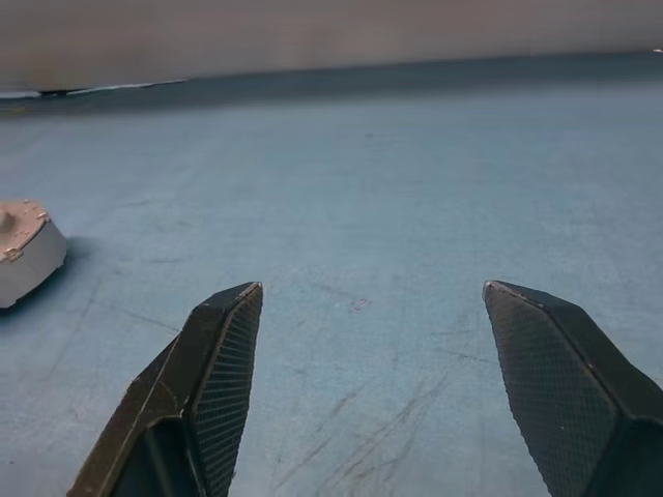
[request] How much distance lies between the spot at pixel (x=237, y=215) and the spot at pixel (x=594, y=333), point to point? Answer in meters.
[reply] 0.260
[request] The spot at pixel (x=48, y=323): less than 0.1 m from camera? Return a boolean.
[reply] false
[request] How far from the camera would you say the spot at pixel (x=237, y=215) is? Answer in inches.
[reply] 11.9
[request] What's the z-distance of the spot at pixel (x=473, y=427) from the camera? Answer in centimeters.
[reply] 15.8
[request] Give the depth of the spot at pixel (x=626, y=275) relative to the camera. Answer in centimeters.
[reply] 20.8
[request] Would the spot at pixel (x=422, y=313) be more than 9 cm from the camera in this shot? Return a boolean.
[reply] true
